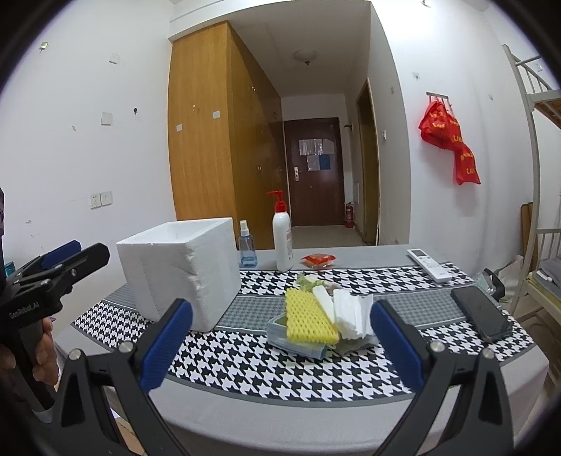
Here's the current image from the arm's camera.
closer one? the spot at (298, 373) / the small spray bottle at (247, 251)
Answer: spot at (298, 373)
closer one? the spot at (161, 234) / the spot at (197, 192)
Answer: spot at (161, 234)
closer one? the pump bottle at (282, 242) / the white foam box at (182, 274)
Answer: white foam box
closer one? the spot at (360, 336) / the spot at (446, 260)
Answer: spot at (360, 336)
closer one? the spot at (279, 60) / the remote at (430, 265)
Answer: remote at (430, 265)
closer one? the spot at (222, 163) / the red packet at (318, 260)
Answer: red packet at (318, 260)
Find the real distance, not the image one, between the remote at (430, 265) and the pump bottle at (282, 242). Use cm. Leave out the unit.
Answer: 37.0
